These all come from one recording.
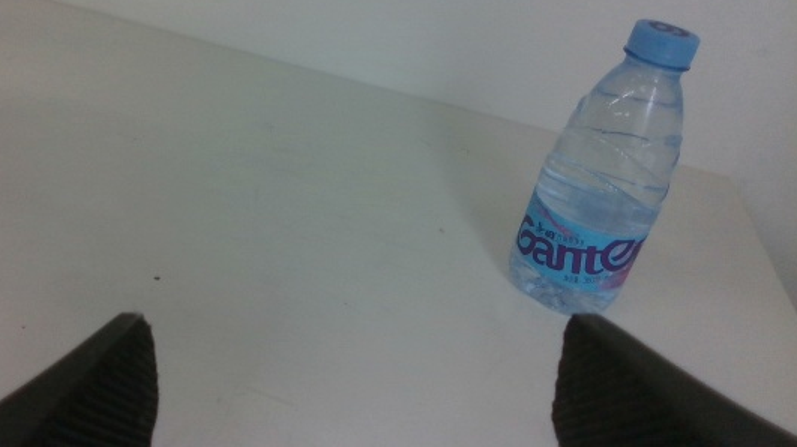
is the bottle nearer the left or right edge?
right
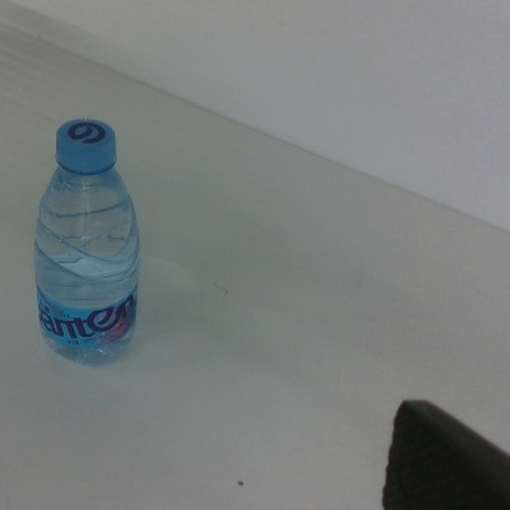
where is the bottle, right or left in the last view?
left
